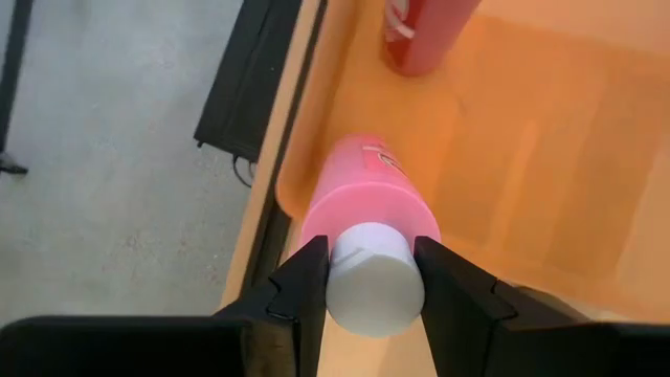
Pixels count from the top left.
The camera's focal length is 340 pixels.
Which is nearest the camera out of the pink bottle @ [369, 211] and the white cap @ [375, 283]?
The white cap
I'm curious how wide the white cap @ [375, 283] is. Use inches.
1 inch
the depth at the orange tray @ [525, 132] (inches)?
10 inches
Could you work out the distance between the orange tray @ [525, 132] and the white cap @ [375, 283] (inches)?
8 inches
